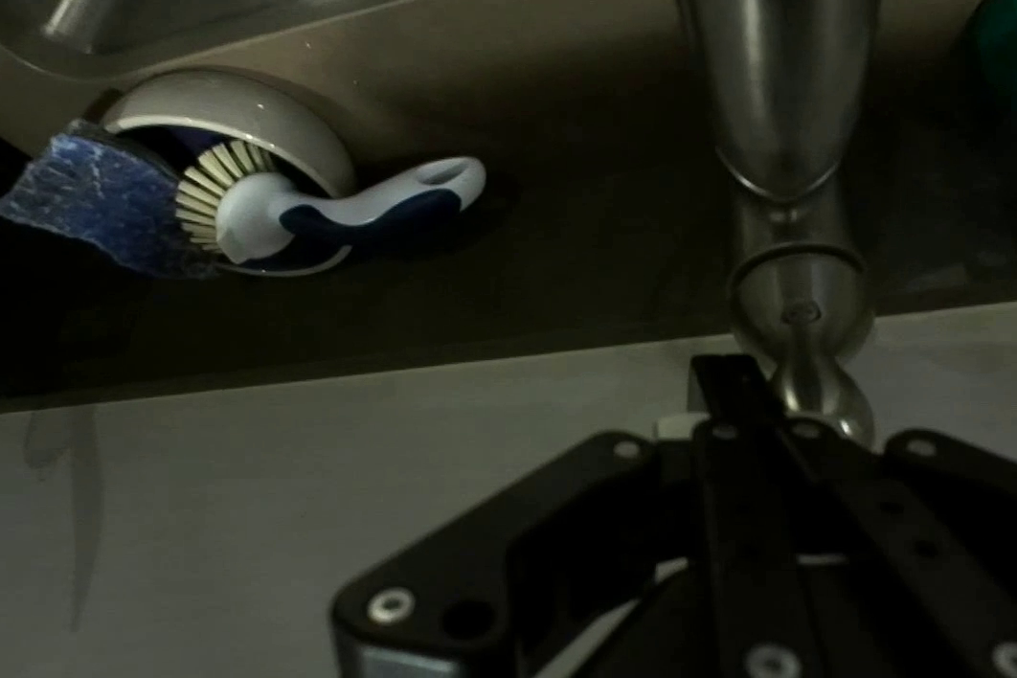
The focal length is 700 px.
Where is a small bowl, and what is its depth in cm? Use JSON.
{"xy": [220, 104], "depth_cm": 33.9}
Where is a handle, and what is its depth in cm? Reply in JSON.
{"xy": [425, 195], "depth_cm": 36.3}
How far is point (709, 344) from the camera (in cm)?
36.5
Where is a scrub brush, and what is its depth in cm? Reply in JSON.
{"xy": [241, 207], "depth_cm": 35.9}
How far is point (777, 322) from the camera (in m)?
0.228
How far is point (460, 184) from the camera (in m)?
0.370
